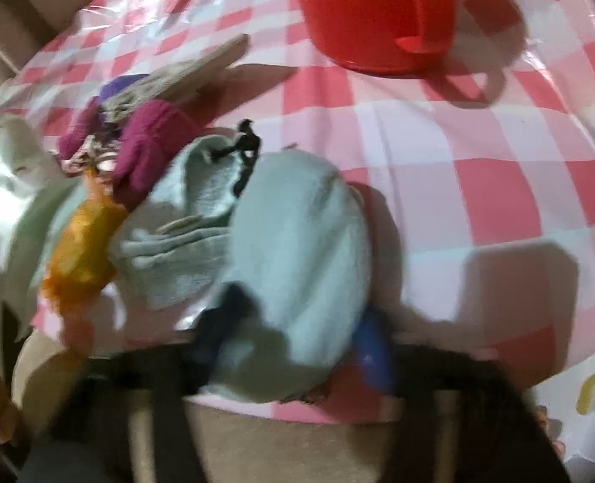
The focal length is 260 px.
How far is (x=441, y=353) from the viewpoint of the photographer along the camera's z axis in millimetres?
73

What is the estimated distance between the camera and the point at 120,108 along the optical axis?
148 millimetres

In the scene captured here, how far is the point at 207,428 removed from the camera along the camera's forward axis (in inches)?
4.80

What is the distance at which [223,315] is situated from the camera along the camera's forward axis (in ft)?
0.317

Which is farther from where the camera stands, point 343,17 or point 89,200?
point 89,200

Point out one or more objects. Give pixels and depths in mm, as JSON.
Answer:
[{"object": "desk", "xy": [482, 178], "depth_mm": 127}]

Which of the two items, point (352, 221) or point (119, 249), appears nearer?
point (352, 221)

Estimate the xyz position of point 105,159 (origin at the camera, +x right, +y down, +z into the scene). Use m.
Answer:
(-0.173, -0.071, 0.180)

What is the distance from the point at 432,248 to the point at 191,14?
49.8 cm

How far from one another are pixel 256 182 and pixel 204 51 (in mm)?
269

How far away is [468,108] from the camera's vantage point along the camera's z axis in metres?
0.143

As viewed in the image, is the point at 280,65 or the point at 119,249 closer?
the point at 119,249

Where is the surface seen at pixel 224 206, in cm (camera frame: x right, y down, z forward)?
(-3.8, -1.8, 13.1)

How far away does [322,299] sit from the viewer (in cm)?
10.0

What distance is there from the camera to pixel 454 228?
124 mm

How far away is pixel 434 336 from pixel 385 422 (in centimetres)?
5.1

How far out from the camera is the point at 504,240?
0.375ft

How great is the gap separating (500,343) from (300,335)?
0.108 m
